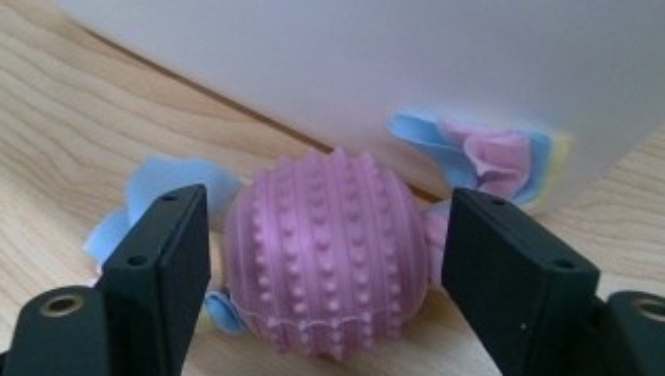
Along the viewing direction, how far away is the spot at pixel [659, 144] (cm)? Leave out the unit.
Answer: 18.8
From where this photo was taken, how far away is the spot at pixel [501, 51] (cm)? Leave out the unit.
Answer: 10.2
depth of the spot at pixel [552, 174]
Report lengths in cm. Leave out the unit.
Answer: 12.3
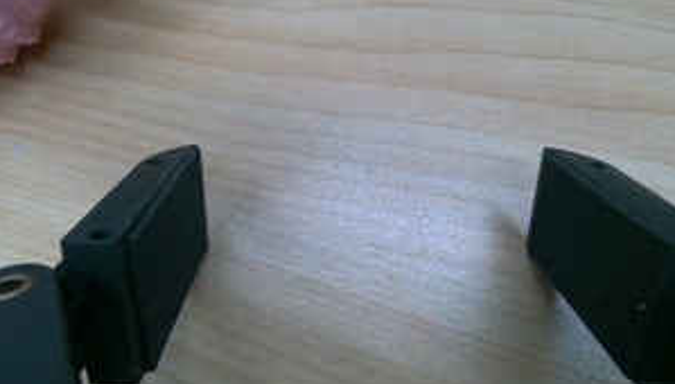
Along the viewing direction, how far away is the spot at pixel [204, 100] (cm)? Leave out the unit.
Answer: 11.9
From where this photo was taken, how far away is the spot at pixel [536, 326] (cm)? Leave out the unit.
Answer: 9.7
depth of the spot at pixel [457, 303]
Report lengths in cm. Leave out the unit.
Answer: 9.9
